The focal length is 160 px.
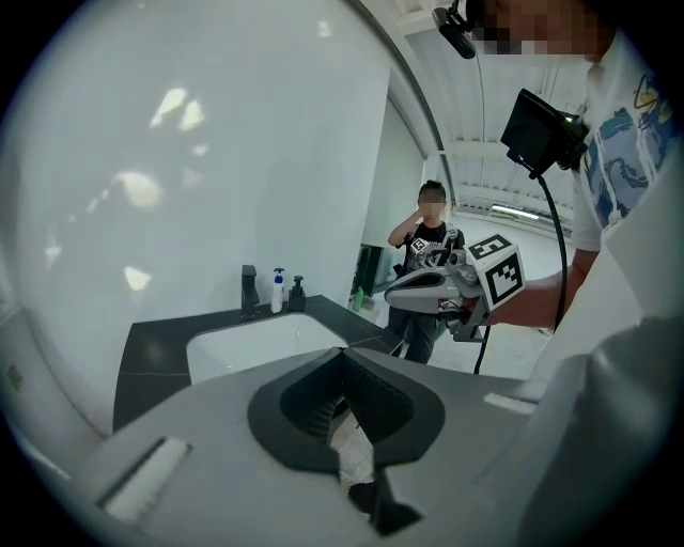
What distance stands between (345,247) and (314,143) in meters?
0.532

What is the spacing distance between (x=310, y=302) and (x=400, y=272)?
705mm

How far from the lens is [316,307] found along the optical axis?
0.706 meters

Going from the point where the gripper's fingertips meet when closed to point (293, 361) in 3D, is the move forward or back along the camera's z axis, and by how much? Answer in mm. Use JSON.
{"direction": "back", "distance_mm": 26}

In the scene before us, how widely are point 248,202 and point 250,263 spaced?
0.215 metres

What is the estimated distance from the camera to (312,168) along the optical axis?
1.983 ft

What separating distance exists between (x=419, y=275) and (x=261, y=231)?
1.746ft

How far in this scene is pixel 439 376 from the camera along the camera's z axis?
62 millimetres

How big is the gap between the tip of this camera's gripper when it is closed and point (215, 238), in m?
0.543

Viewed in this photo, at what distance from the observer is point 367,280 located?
1738 mm

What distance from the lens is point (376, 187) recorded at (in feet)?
4.318

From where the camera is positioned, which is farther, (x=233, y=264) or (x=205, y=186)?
(x=233, y=264)

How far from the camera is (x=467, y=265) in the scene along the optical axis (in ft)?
0.639

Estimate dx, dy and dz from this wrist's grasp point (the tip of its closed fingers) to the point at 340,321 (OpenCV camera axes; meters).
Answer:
(-0.016, 0.143, 0.514)

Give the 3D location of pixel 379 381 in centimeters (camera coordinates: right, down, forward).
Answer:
(1.9, 5.5, 7.0)

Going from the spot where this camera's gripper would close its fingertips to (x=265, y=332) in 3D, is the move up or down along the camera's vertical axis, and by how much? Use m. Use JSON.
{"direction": "down", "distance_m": 0.163}

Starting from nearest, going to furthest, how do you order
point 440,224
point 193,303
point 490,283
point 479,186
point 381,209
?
point 490,283, point 193,303, point 440,224, point 381,209, point 479,186

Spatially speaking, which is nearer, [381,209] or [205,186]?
[205,186]

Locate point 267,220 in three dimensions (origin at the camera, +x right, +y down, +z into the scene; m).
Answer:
(-0.273, -0.187, 0.545)

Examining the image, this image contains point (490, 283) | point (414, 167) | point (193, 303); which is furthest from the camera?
point (414, 167)

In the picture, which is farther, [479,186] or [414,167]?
[479,186]

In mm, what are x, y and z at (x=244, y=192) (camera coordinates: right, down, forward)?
(-324, -261, 454)

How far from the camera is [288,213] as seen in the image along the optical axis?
59.3 centimetres

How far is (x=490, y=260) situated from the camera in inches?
5.99

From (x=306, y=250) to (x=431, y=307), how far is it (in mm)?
600

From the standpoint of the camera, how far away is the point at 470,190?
296.8cm

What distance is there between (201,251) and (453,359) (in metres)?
2.181
